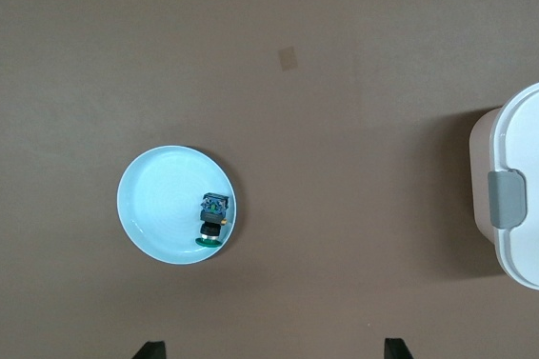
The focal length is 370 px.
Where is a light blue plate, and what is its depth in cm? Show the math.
Pixel: (163, 186)
Edges: (176, 146), (176, 264)
Span in the image = 264 - 146 = 118 px
Physical span ≈ 18.4 cm
Depth = focal length × physical span / span in the image = 370 × 18.4 / 118 = 57.7 cm
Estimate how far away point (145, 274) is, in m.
0.604
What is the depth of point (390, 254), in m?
0.578
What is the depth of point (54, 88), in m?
0.552
